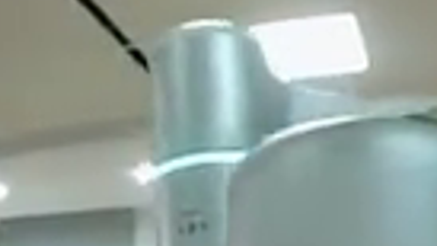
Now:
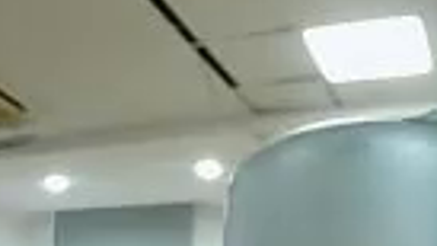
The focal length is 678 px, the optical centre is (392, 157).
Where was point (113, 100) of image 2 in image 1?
[48, 105]
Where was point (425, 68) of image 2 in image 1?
[360, 66]
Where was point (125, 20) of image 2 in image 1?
[57, 23]
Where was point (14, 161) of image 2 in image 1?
out of view
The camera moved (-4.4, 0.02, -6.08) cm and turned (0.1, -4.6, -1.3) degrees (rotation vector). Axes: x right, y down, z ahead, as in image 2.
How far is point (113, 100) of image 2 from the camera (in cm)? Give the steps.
In image 1: (48, 105)
Lens distortion: too large to triangulate
Estimated depth ≈ 404.5 cm
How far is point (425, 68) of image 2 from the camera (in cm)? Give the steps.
In image 1: (360, 66)
Lens distortion: small
Corrected for the turn = (360, 66) rotated by (-0.1, 4.6, 1.3) degrees = (417, 67)
Parallax in x = 417 - 425 = -8 px, too small to triangulate
Estimated depth ≈ 393.2 cm
